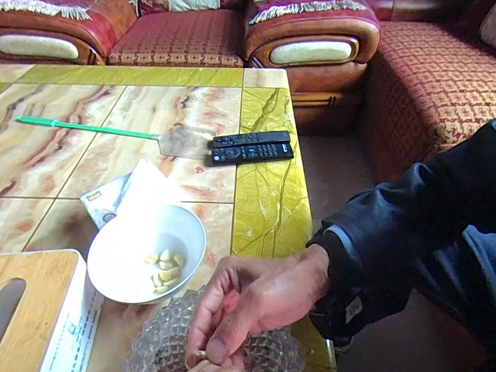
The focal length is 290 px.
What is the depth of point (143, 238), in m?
0.363
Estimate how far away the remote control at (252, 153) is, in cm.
57.9
